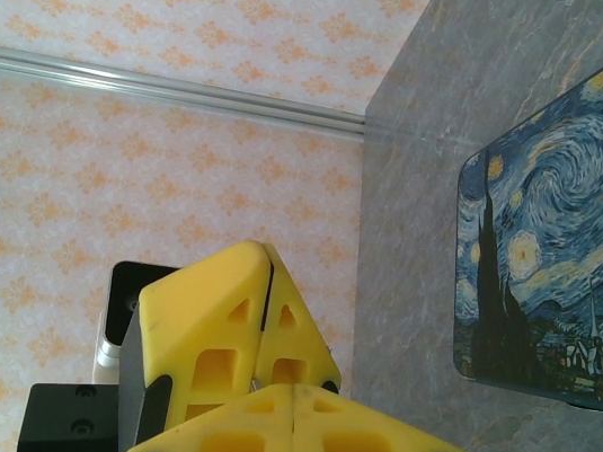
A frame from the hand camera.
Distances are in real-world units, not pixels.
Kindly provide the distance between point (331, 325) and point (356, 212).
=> about 21.6 centimeters
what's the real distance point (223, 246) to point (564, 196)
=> about 63.2 centimeters
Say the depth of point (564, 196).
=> about 18.3 centimeters
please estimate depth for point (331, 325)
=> about 75.7 centimeters
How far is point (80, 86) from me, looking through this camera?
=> about 80.4 centimeters
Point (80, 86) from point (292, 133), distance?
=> about 39.8 centimeters
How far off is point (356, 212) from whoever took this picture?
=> about 83.2 centimeters
